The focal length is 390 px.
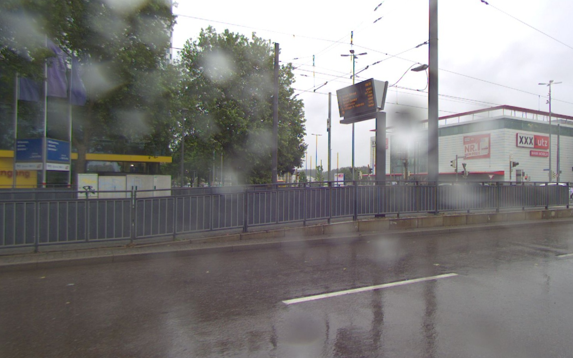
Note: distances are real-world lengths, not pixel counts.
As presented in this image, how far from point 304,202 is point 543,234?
10.2 m

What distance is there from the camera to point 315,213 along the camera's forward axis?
9.07 meters

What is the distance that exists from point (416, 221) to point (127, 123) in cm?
2937

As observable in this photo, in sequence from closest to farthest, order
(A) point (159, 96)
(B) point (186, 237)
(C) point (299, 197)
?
(B) point (186, 237) → (C) point (299, 197) → (A) point (159, 96)

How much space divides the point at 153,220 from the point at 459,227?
7.83m

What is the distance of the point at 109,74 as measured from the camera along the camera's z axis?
30950mm

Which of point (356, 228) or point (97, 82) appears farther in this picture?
point (97, 82)

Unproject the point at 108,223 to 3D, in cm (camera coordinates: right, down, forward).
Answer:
(-312, 76, 715)

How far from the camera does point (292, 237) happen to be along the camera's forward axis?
825cm

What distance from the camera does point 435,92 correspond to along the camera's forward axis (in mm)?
11297

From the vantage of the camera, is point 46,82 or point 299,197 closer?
point 299,197

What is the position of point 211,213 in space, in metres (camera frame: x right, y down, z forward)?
(-1.49, 0.66, 7.93)

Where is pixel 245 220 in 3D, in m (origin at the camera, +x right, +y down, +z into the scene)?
(-0.84, 0.84, 8.33)

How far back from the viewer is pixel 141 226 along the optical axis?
7.42 m

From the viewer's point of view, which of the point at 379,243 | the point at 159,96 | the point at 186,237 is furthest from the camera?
the point at 159,96

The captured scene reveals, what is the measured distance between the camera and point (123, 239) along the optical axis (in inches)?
285

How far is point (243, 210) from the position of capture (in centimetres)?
826

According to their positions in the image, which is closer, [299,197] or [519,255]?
[299,197]

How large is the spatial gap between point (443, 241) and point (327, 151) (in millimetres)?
4426

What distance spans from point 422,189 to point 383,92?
2.81m

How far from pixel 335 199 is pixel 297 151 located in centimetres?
5018

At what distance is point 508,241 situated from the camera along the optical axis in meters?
12.2

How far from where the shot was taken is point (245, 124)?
39.6 m
